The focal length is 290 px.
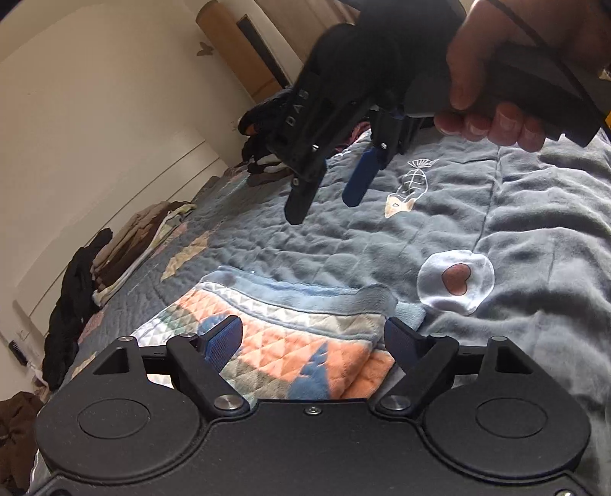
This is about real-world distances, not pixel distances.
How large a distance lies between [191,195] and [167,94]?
80.0cm

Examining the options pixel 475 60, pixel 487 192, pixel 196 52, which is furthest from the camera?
pixel 196 52

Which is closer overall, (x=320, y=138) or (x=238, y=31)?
(x=320, y=138)

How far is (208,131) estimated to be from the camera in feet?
5.858

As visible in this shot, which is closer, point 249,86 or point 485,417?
point 485,417

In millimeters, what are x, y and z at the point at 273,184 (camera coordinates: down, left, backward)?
(-191, 112, -787)

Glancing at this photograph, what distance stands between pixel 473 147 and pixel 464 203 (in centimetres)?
12.3

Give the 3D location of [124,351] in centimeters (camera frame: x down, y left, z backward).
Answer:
(3.7, 6.9, -8.3)

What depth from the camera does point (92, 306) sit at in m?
1.042

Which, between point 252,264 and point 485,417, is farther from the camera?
point 252,264

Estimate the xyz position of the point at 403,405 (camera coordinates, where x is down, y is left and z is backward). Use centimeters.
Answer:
(3.8, -2.3, -6.2)

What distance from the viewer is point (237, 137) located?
6.271 ft

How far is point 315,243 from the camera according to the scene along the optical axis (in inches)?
14.90

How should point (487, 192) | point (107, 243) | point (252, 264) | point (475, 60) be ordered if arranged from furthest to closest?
point (107, 243) > point (252, 264) > point (487, 192) > point (475, 60)

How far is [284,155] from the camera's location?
0.470 ft

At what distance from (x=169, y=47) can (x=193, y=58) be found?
0.230m

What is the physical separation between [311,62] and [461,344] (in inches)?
7.08

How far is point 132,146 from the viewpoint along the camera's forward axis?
1.485m

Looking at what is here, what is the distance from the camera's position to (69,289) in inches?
37.84

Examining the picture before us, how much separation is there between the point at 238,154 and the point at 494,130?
2005mm

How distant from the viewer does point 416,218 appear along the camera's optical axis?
11.26 inches

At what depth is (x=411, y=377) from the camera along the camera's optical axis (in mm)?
73

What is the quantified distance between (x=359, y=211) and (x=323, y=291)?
143 millimetres
